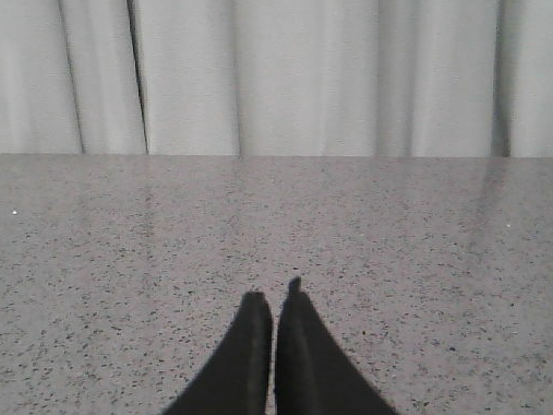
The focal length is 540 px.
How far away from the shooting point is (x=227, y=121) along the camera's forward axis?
0.599 metres

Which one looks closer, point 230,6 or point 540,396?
point 540,396

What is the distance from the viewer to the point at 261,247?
38.8cm

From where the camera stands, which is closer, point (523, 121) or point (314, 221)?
point (314, 221)

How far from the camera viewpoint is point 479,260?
37.3 centimetres

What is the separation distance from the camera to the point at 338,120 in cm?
59.3

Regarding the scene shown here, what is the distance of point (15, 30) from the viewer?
0.556 meters

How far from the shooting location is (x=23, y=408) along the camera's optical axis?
0.244 metres

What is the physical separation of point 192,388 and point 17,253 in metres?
0.348

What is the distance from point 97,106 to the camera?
1.950 feet

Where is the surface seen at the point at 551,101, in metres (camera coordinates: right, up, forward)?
(0.303, 0.118, 0.593)

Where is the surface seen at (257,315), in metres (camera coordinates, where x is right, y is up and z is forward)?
(-0.003, -0.020, 0.100)

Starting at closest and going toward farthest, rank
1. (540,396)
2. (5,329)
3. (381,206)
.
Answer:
(540,396)
(5,329)
(381,206)

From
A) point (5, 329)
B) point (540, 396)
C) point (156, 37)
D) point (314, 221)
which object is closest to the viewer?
point (540, 396)

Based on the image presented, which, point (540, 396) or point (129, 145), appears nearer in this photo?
point (540, 396)

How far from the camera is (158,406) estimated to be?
0.244 m

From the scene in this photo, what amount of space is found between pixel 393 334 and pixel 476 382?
4.8cm

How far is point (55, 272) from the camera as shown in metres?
0.357

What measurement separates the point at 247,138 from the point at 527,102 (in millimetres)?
318

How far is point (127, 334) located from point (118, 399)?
1.93 inches

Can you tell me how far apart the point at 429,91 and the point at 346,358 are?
54.5 centimetres

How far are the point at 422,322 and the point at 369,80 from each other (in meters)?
0.343

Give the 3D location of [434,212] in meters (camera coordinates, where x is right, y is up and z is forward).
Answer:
(0.133, -0.004, 0.455)
